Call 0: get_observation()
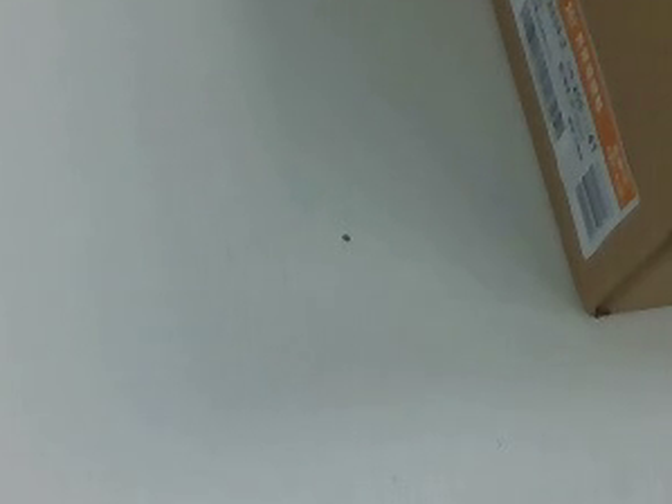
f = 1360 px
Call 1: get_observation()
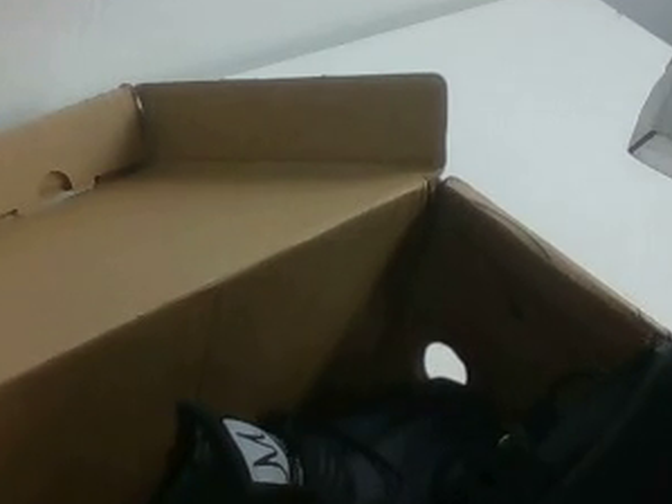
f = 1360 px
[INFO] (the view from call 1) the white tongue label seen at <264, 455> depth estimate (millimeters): 455
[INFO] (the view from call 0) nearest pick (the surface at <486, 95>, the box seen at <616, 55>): box seen at <616, 55>
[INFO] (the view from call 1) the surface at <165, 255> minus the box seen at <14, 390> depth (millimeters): 99
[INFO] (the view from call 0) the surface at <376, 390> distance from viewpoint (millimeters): 448
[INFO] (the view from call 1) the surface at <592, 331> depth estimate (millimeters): 548
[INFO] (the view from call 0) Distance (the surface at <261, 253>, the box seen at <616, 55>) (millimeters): 133
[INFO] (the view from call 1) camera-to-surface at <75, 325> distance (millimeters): 477
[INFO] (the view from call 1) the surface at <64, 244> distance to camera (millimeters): 593
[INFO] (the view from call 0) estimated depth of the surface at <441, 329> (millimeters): 460
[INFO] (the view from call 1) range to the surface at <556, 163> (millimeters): 853
